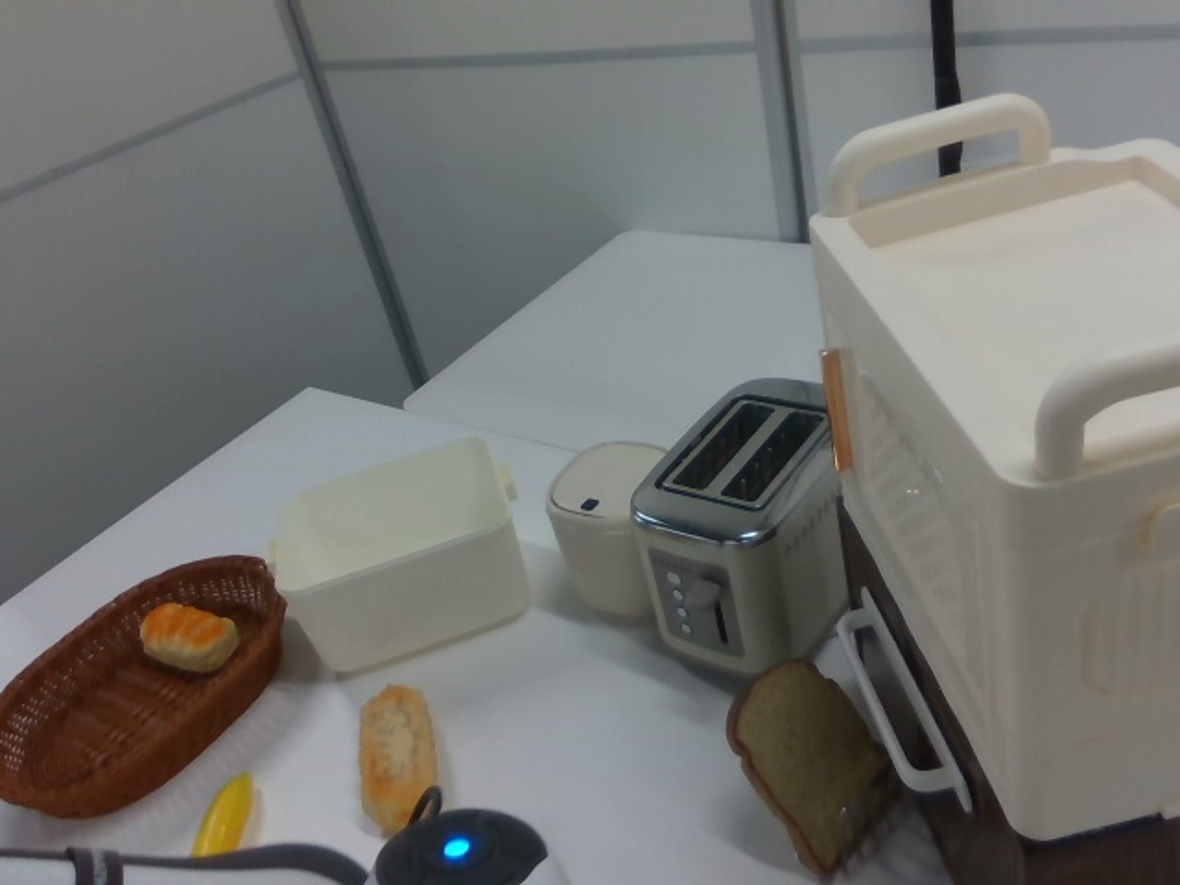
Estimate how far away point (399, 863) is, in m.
0.47
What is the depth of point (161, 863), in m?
0.53
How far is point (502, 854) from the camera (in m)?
0.47
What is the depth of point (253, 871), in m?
0.54
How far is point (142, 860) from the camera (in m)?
0.53
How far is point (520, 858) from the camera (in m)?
0.47
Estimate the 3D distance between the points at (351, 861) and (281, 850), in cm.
3.7
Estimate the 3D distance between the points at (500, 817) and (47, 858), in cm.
20.3
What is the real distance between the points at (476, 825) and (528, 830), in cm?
2.3
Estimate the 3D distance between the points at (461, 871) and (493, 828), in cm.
3.0
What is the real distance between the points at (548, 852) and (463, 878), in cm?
4.4
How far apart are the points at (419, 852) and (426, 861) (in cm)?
0.8
